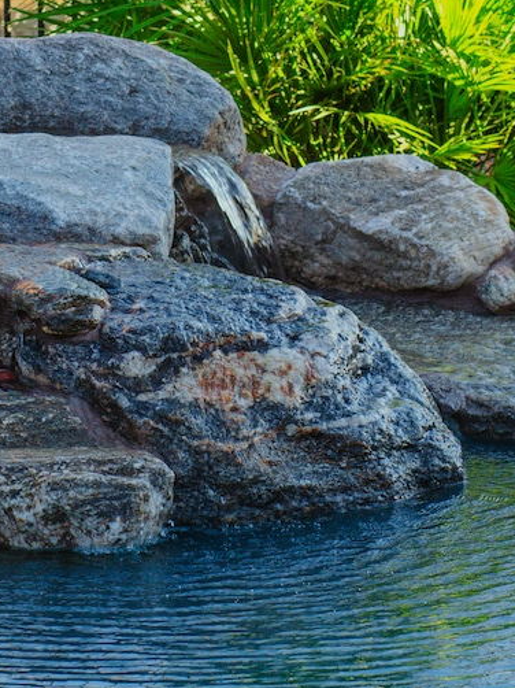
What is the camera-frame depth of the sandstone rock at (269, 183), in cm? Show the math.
Edge pixels: (295, 168), (265, 216)
Physical size across the line of sight ≈ 18.0 cm
Size in the image = √((295 - 265)² + (216 - 168)²) = 57 px
Focal length ≈ 1930 px
Depth = focal length × physical size / size in the image = 1930 × 18.0 / 57 = 609.5 cm
